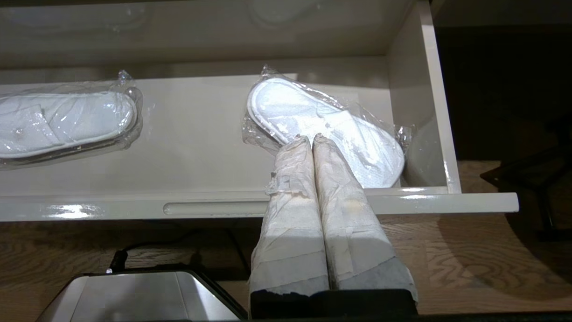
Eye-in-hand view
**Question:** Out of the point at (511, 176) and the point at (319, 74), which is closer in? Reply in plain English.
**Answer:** Depth-wise, of the point at (511, 176) and the point at (319, 74), the nearer is the point at (319, 74).

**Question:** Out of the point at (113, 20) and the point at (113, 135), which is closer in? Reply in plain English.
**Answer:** Depth-wise, of the point at (113, 20) and the point at (113, 135), the nearer is the point at (113, 20).

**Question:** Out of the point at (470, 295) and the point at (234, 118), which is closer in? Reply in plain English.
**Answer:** Depth-wise, of the point at (470, 295) and the point at (234, 118), the nearer is the point at (234, 118).

